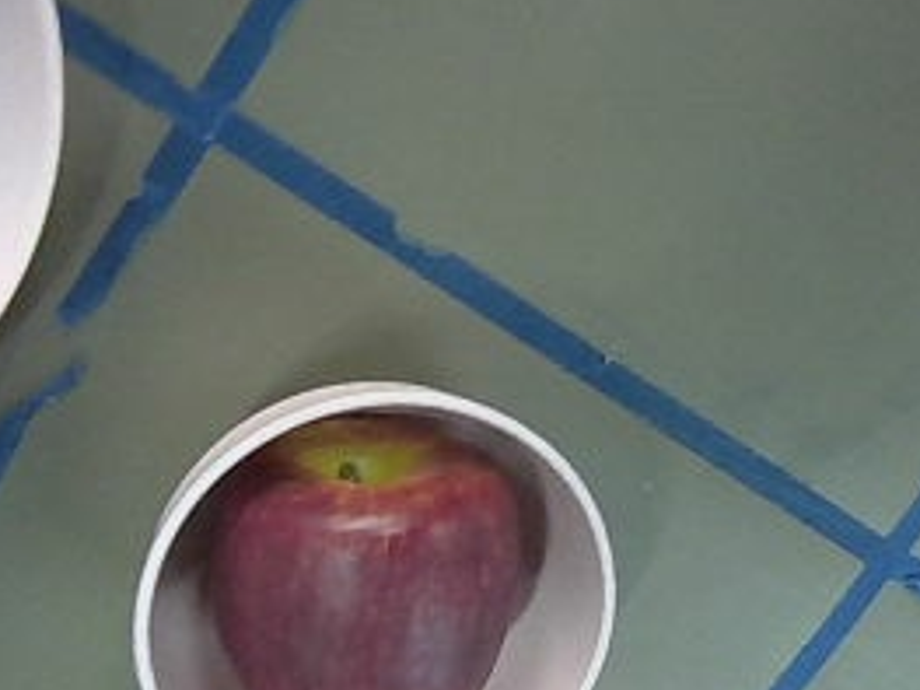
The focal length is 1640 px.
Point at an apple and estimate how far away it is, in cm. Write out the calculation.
Pixel: (369, 534)
Edges: (208, 577), (529, 577)
Span in the image = 529 - 208 = 321 px
Physical span ~ 7.8 cm
Depth = focal length * physical span / span in the image = 1640 * 7.8 / 321 = 39.9 cm
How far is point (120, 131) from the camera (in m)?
0.388
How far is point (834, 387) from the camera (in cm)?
47.0
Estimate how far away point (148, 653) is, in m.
0.389
